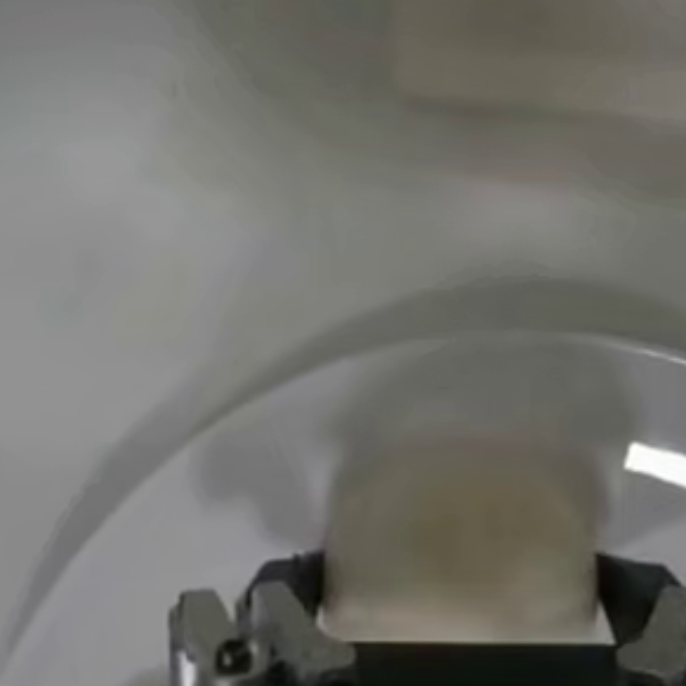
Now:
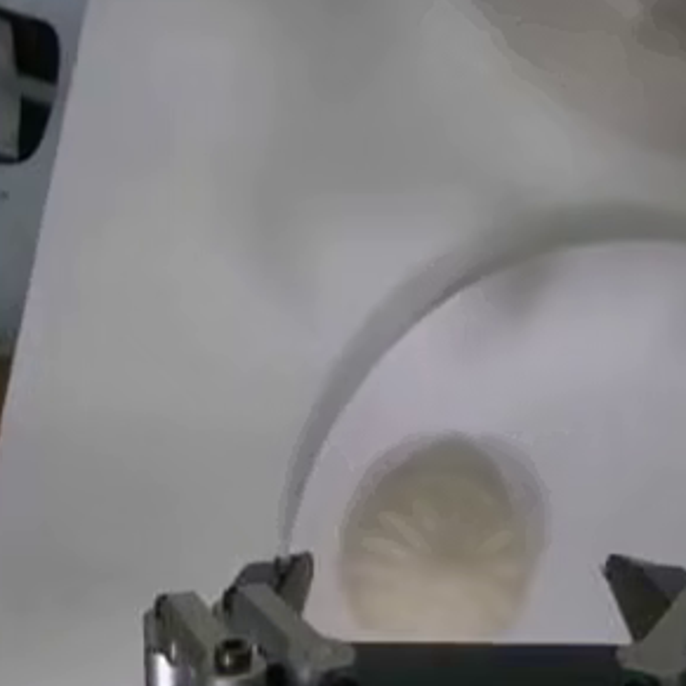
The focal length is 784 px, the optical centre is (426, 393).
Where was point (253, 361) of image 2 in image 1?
out of view
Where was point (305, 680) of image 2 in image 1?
on the gripper
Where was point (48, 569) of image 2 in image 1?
out of view
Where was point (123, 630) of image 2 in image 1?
out of view
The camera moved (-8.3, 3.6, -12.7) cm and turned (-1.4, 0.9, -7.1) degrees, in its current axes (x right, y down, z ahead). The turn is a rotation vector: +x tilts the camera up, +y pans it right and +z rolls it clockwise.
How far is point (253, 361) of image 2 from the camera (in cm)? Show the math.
Same point in image 1: out of view, so can't triangulate
Depth by eye ≈ 36.0 cm
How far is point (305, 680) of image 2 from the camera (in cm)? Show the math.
Same point in image 1: it moves with the camera, so can't triangulate
Depth by eye ≈ 14.8 cm
